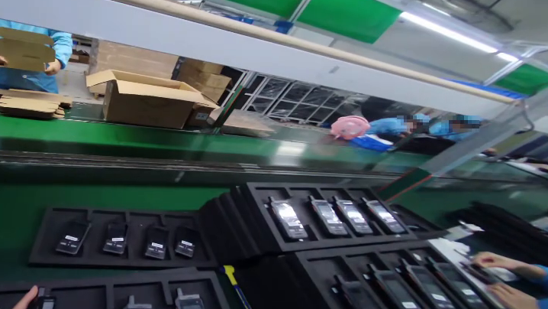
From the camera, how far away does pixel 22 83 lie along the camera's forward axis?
2.998 feet

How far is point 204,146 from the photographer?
1697 mm

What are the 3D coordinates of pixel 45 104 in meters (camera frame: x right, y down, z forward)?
(-1.101, -0.363, 0.918)

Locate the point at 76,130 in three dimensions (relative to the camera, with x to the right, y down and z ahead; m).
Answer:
(-0.926, -0.171, 0.979)

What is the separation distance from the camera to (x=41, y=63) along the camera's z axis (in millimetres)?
845

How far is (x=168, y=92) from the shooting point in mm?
1149

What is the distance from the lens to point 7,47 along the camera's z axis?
70.3 centimetres

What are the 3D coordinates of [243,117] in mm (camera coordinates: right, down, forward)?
(-181, -334, 1823)

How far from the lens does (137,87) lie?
3.456 feet

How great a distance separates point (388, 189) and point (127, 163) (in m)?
0.885

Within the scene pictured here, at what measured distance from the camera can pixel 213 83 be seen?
3.785 m

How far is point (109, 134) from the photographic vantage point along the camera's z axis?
1.058 m

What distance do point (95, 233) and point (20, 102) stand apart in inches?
40.95

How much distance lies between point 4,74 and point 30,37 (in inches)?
14.60

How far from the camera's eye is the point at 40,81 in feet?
3.372
